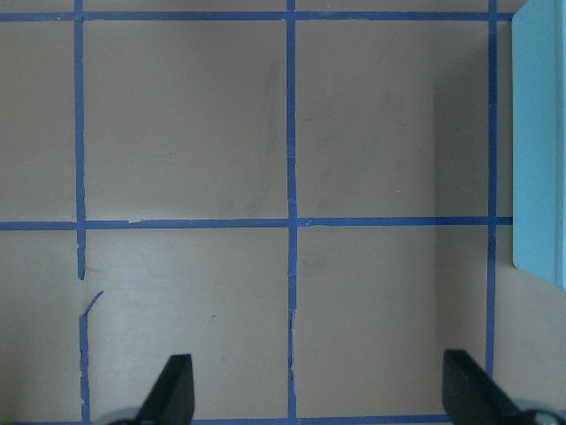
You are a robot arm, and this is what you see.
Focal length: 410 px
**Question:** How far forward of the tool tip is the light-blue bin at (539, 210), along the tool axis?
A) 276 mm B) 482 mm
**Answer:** A) 276 mm

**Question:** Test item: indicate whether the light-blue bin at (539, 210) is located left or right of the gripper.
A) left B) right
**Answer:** B) right

